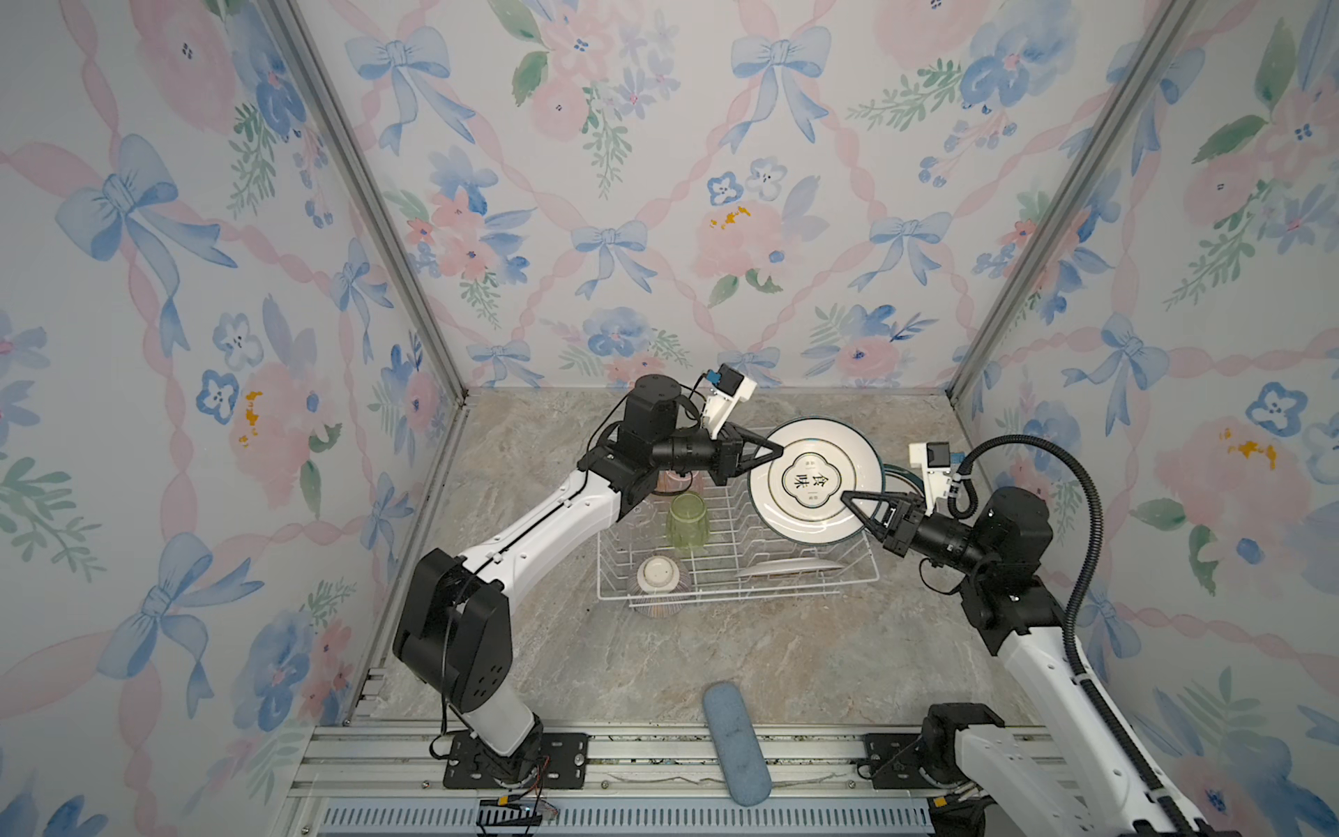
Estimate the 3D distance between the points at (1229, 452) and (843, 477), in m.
0.46
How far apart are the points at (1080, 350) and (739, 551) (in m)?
0.68
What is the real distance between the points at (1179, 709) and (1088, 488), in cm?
46.8
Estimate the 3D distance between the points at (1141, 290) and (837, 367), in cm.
54.8
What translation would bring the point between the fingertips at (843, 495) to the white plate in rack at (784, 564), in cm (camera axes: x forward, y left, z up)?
12.9, 5.5, -12.4
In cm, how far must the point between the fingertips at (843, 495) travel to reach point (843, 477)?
2.7
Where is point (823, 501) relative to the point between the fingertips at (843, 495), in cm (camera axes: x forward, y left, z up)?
0.9, 2.4, -0.9
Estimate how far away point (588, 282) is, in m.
1.05
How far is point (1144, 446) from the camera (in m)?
0.77
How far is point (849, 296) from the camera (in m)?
1.07
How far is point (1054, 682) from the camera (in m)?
0.49
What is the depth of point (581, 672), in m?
0.84
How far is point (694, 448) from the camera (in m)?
0.67
